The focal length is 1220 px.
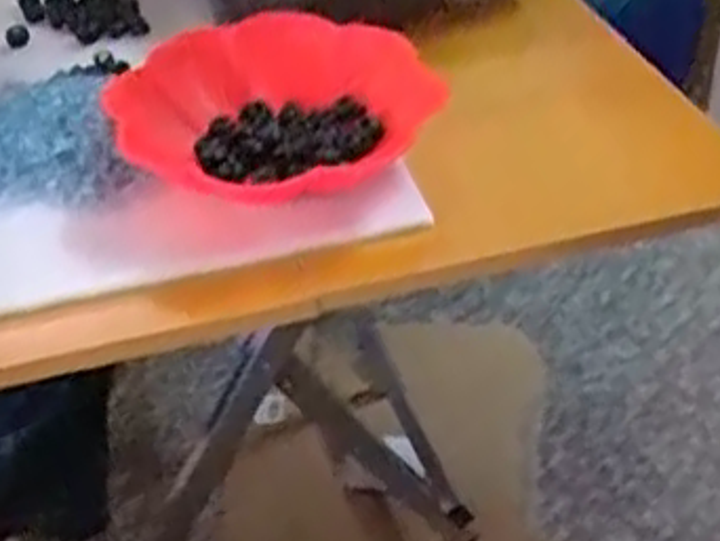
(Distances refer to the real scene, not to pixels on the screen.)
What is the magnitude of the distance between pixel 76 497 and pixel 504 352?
604mm

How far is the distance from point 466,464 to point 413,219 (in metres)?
0.596

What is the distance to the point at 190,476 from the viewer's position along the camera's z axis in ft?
3.409

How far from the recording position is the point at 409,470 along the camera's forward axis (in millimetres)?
1259

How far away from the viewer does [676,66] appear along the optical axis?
167.5 cm

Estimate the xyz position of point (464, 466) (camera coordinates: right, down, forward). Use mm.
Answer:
(109, 205, 1282)

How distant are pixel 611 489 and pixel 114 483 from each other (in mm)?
532

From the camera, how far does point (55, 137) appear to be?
0.814 metres

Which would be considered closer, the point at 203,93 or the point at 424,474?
the point at 203,93

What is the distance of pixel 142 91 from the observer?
31.59 inches

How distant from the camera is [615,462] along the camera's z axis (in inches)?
51.68

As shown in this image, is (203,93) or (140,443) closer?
(203,93)

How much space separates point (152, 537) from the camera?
1.058 meters

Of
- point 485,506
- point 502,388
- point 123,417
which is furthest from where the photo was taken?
point 502,388

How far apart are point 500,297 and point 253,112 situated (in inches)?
29.74

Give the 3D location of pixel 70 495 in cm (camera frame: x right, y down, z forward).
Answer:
(-24.8, 19.3, 103.3)

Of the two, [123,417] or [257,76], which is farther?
[123,417]

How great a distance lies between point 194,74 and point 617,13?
0.928 m

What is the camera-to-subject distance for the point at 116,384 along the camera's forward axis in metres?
0.969

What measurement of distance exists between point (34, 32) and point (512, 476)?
2.162 feet

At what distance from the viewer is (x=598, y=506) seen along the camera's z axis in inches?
49.51

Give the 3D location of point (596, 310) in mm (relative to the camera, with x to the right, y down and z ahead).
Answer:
(293, 50, 1528)

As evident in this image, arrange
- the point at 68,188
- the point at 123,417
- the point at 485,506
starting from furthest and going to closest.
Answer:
the point at 485,506 → the point at 123,417 → the point at 68,188
